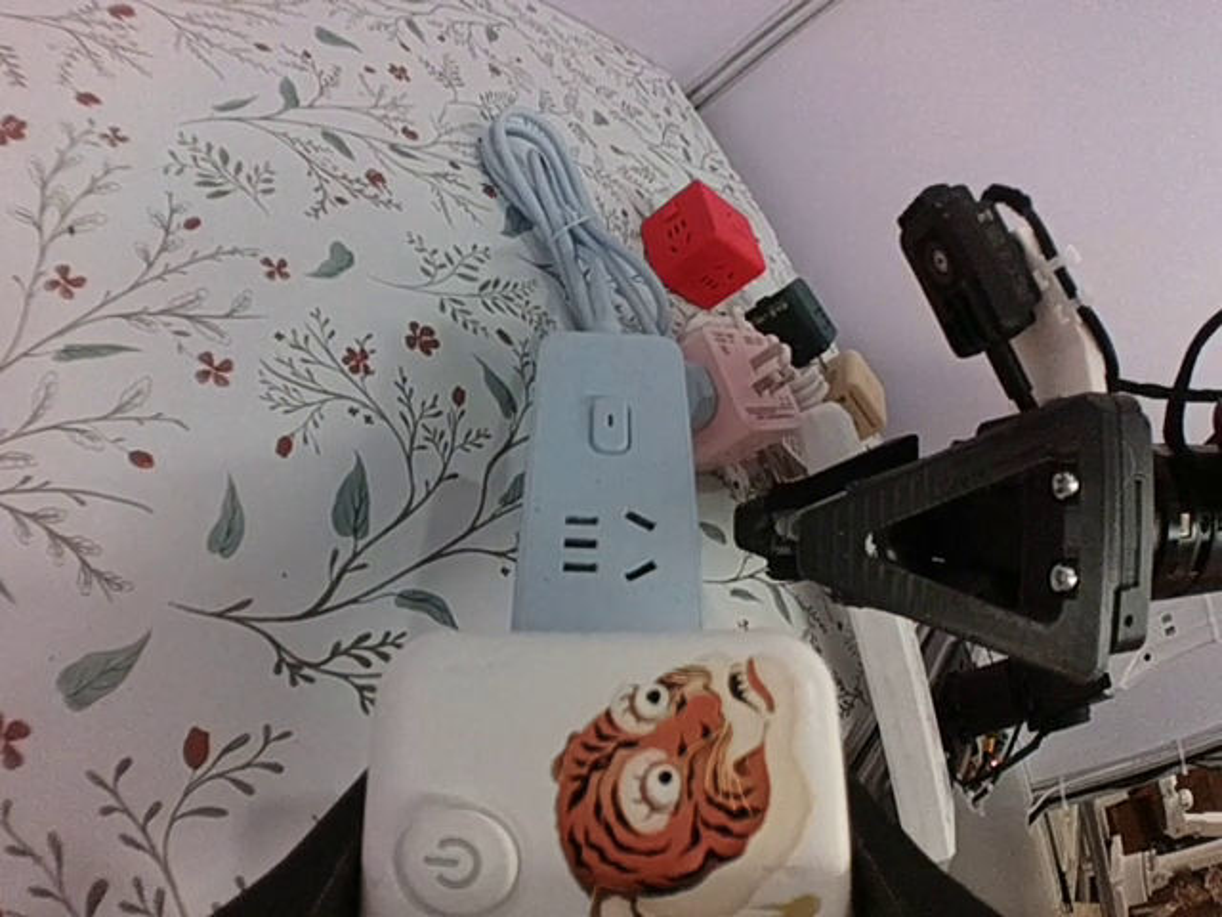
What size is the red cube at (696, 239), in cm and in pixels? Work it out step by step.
Real span ~ 7.8 cm
Endpoints: (668, 203), (736, 291)
Span in the image = sqrt((736 - 668)**2 + (291 - 203)**2) = 111 px
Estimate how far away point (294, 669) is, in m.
0.170
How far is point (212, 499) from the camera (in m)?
0.173
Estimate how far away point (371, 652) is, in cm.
19.0
